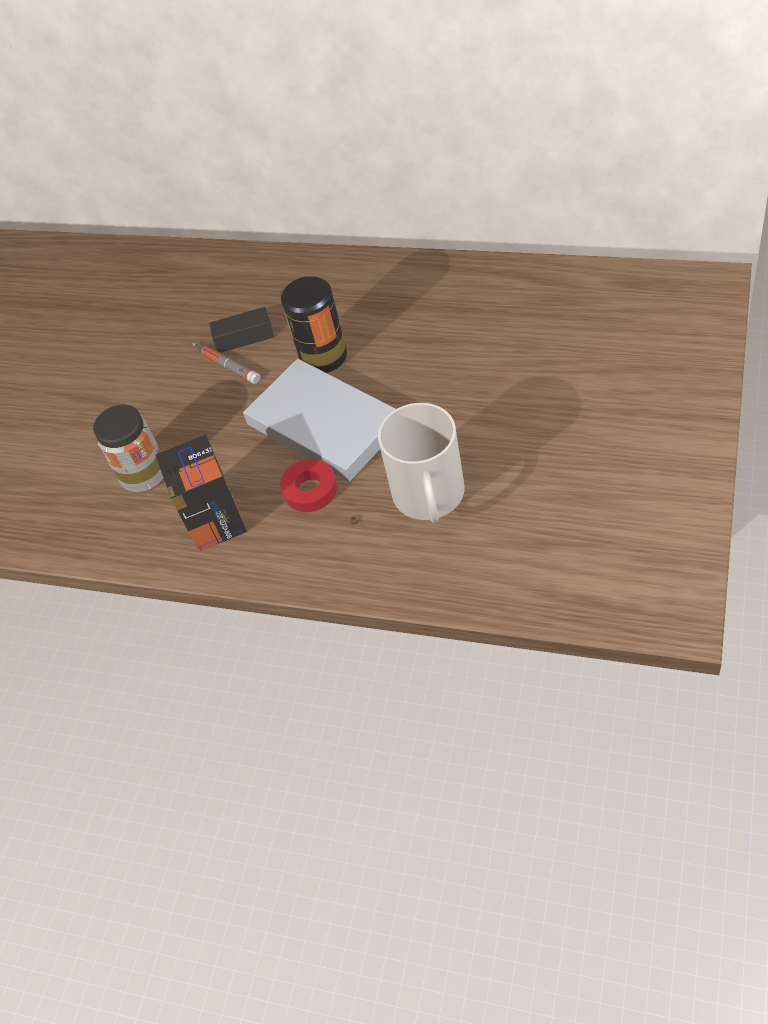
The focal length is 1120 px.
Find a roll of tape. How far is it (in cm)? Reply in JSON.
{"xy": [314, 495], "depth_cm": 137.4}
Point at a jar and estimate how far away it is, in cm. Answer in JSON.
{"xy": [128, 447], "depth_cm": 137.2}
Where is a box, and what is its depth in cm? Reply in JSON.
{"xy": [320, 418], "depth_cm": 143.6}
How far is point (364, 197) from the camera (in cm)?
166.0
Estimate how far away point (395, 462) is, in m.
1.273
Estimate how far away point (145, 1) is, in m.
1.473
